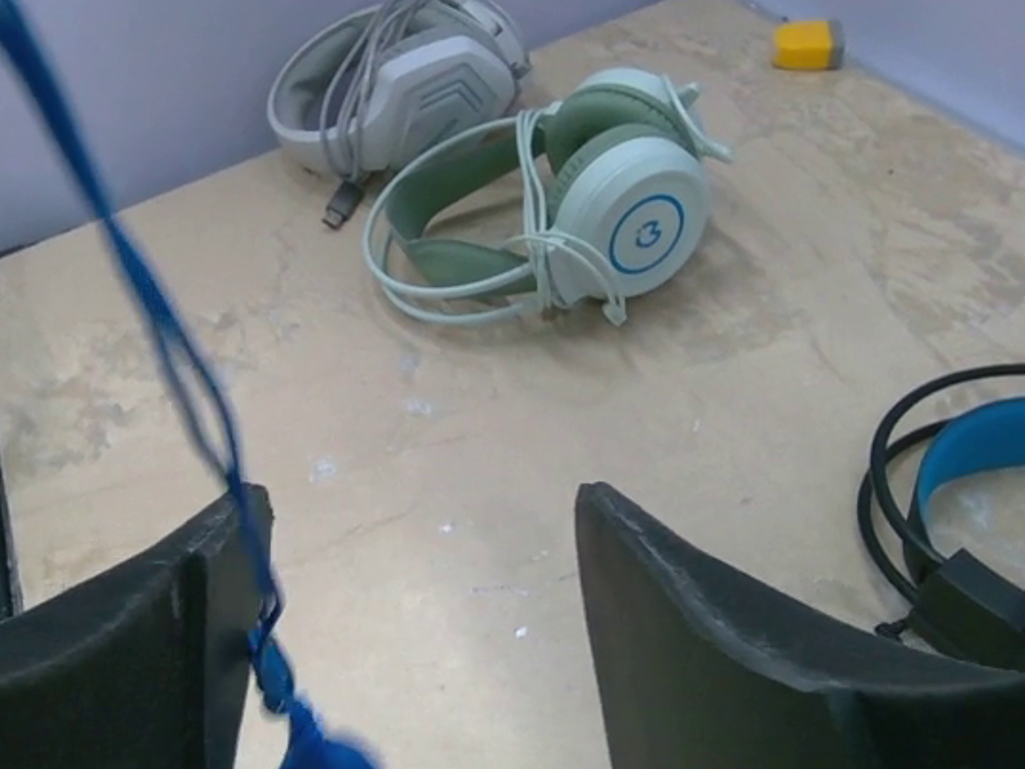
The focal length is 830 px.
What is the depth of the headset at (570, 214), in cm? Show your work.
Actual size ≈ 22.6 cm
Edges: (386, 295), (727, 147)
Apparent size = √((727 - 386)² + (295 - 147)²) = 372 px
Distance = focal length · actual size / apparent size = 830 · 22.6 / 372 = 50.4 cm
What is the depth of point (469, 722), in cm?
37.8
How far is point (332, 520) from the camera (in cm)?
45.8
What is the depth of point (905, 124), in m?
0.602
